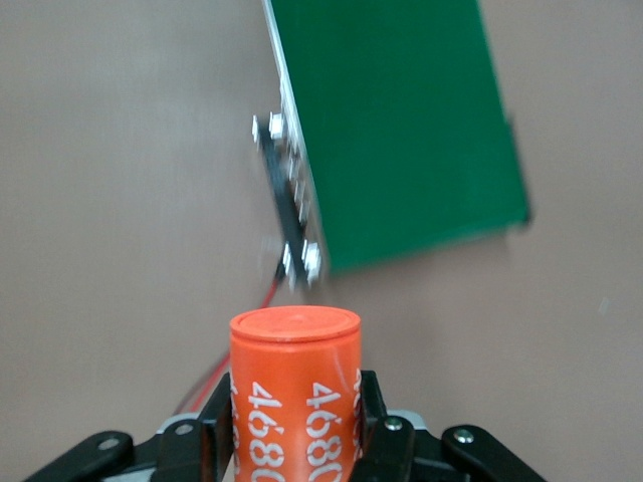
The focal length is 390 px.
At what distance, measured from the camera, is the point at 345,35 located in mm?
263

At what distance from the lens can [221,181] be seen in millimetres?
316

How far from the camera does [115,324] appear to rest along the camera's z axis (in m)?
0.300

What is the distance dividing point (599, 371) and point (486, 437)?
1.075ft

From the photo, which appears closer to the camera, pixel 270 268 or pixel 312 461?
pixel 312 461

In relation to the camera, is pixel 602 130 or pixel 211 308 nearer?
pixel 211 308

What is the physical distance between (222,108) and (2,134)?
0.544ft

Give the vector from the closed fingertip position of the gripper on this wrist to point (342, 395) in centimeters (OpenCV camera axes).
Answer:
(1.6, -1.6, -4.5)

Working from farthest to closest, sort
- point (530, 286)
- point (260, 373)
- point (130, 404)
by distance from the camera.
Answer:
1. point (530, 286)
2. point (130, 404)
3. point (260, 373)

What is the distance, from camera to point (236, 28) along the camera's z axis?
0.322 m

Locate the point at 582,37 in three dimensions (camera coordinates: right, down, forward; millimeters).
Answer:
(244, -197, 366)

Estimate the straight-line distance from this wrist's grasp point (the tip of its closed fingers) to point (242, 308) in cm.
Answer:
16.0

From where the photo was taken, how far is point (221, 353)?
0.311m

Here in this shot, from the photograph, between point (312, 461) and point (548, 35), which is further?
point (548, 35)

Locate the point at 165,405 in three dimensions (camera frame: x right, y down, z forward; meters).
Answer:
(-0.125, 0.125, 0.302)

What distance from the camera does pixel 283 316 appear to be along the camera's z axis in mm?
136

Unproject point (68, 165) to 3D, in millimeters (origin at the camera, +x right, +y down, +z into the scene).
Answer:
(-199, -63, 300)

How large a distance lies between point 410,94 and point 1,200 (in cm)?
31.3

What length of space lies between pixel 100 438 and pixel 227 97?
27.6cm

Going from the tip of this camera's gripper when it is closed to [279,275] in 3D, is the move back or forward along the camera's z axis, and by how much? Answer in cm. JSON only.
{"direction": "forward", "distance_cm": 15.4}

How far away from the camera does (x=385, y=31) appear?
0.267 m

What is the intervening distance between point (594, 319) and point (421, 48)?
0.943 feet

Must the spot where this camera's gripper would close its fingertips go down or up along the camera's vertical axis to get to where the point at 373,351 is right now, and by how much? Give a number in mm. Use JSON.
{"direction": "down", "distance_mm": 27}

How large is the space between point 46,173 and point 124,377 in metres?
0.169

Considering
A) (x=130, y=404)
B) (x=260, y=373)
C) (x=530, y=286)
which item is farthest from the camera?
(x=530, y=286)

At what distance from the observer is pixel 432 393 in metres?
0.332

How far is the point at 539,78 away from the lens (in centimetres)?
35.8
